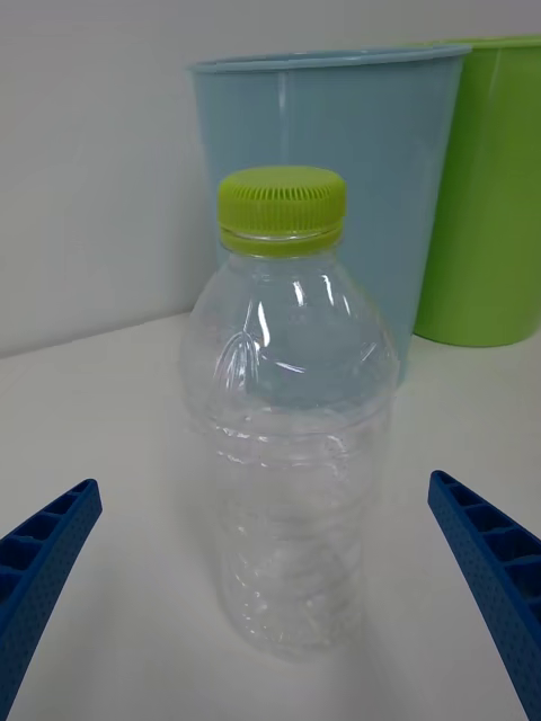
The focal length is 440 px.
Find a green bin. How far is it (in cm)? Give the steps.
Location: (484, 268)
Endpoints: (477, 41), (477, 345)
Apparent span = 345 − 41 = 304 px
Real span ≈ 22.2 cm
Depth = focal length × real span ÷ apparent span = 440 × 22.2 ÷ 304 = 32.1 cm
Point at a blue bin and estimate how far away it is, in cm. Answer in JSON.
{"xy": [389, 128], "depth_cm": 22.2}
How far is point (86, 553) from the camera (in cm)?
24.8
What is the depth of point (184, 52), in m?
0.35
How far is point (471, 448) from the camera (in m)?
0.29
